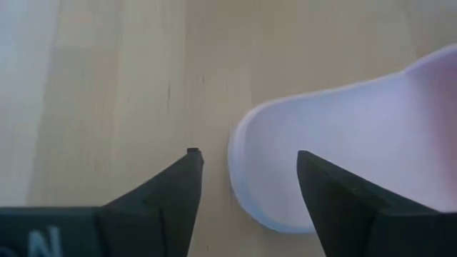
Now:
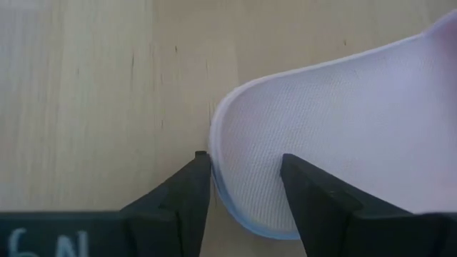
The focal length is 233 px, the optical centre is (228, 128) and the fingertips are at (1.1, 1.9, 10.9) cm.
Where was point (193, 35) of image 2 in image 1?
[216, 67]
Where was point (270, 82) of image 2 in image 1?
[282, 103]
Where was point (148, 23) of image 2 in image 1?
[181, 58]
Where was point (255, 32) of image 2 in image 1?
[265, 66]
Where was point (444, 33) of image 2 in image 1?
[418, 74]
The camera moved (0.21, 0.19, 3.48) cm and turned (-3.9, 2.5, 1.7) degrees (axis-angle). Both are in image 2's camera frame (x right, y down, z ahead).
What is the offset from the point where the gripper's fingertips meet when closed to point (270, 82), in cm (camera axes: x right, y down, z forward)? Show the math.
Match in image 1: (282, 103)
Lens distortion: small
Corrected for the turn = (282, 103) rotated by (3.9, -2.5, -1.7) degrees = (271, 86)
Parallax in y = 86 − 82 = 4 px, too small to triangulate
Depth by eye ≈ 12.5 cm
Right of the camera = (x − centre x) × depth ÷ focal length = (270 − 228) × 12.5 ÷ 233 = 2.3 cm
Down from the camera = (y − centre y) × depth ÷ focal length = (82 − 128) × 12.5 ÷ 233 = -2.5 cm
From the fingertips = (right, down, depth) − fingertips = (2.3, -2.5, 12.5) − (1.1, 1.9, 10.9) = (1.2, -4.4, 1.6) cm
Would the fingertips close on that exact spot? no
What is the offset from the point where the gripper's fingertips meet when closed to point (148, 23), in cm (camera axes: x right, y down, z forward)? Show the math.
Match in image 1: (181, 58)
Lens distortion: small
Corrected for the turn = (181, 58) rotated by (3.9, -2.5, -1.7) degrees = (167, 41)
Parallax in x = 167 − 148 = 19 px
Pixels from centre = 167 − 228 = -61 px
Depth = (focal length × move right − pixels from centre × move ahead) ÷ parallax = (233 × 0.21 − (-61) × 3.48) ÷ 19 = (48.93 − (-212.28)) ÷ 19 = 261.21 ÷ 19 = 13.7 cm
Right of the camera = (x − centre x) × depth ÷ focal length = (148 − 228) × 13.7 ÷ 233 = -4.7 cm
Down from the camera = (y − centre y) × depth ÷ focal length = (23 − 128) × 13.7 ÷ 233 = -6.2 cm
From the fingertips = (right, down, depth) − fingertips = (-4.7, -6.2, 13.7) − (1.1, 1.9, 10.9) = (-5.8, -8.1, 2.8) cm
Would the fingertips close on that exact spot? no
